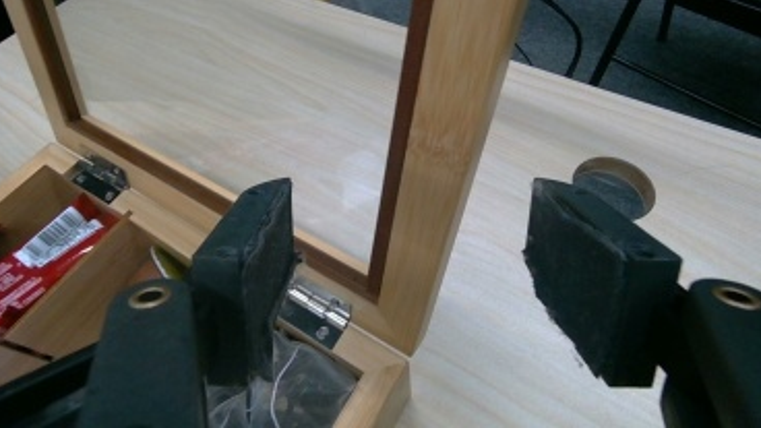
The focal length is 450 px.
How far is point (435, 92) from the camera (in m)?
0.11
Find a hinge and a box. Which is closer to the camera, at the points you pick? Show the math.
Hinge: at (96, 174), depth ≈ 23.6 cm
Box: at (172, 205), depth ≈ 21.2 cm
Depths: 21.2 < 23.6
Closer: box
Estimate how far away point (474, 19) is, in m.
0.10
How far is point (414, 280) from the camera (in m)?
0.15
